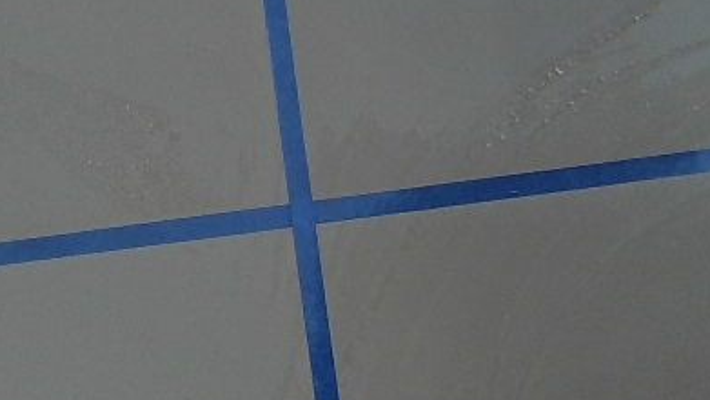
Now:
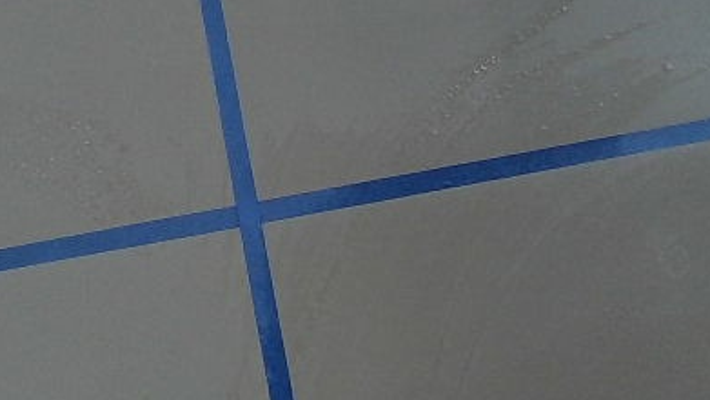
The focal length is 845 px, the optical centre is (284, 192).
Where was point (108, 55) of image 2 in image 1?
[161, 37]
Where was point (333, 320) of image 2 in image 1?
[385, 330]
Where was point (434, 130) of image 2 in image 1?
[503, 134]
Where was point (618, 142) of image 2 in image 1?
[696, 158]
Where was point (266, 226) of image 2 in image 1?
[320, 227]
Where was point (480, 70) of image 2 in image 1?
[555, 73]
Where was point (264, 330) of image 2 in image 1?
[313, 336]
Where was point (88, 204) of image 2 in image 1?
[134, 194]
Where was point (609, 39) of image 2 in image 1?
[693, 46]
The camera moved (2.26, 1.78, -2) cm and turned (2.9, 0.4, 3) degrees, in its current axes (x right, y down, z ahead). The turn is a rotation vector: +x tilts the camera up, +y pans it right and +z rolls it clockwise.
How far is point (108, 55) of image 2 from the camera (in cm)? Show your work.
In image 1: (161, 37)
Lens distortion: small
With the camera's turn undone = (161, 37) rotated by (-2.9, -0.4, -3) degrees = (149, 87)
Shift in x = 149 - 108 = 41 px
Pixels from centre = 149 - 284 = -135 px
Depth = (focal length * move right - pixels from centre * move ahead) / shift = (845 * 2.26 - (-135) * (-2)) / 41 = (1909.7 - 270) / 41 = 1639.7 / 41 = 40.0 cm
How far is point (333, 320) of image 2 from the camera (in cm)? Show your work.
In image 1: (385, 330)
Lens distortion: small
With the camera's turn undone = (385, 330) rotated by (-2.9, -0.4, -3) degrees = (388, 369)
Shift in x = 388 - 333 = 55 px
Pixels from centre = 388 - 284 = 104 px
Depth = (focal length * move right - pixels from centre * move ahead) / shift = (845 * 2.26 - 104 * (-2)) / 55 = (1909.7 - (-208)) / 55 = 2117.7 / 55 = 38.5 cm
